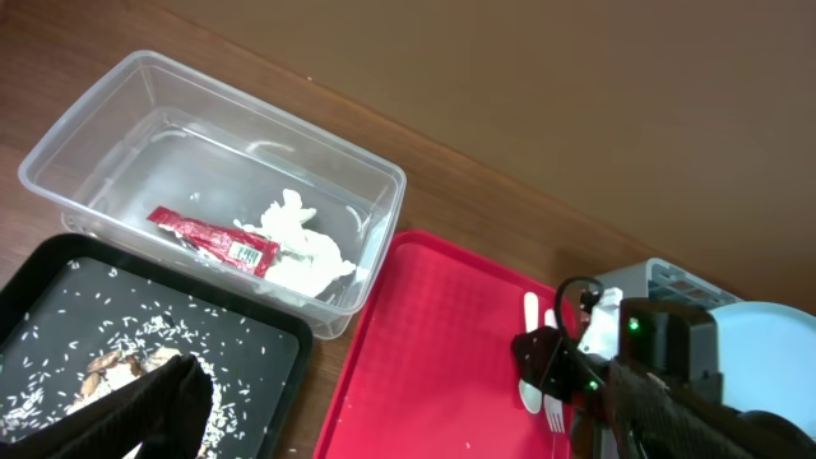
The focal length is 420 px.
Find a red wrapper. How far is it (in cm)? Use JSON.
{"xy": [211, 240], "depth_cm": 43.7}
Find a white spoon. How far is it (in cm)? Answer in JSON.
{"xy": [531, 400], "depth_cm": 51.5}
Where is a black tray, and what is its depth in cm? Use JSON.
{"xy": [274, 344], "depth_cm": 44.8}
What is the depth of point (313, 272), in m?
0.471
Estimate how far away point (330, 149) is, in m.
0.472
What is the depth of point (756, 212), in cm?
61.0
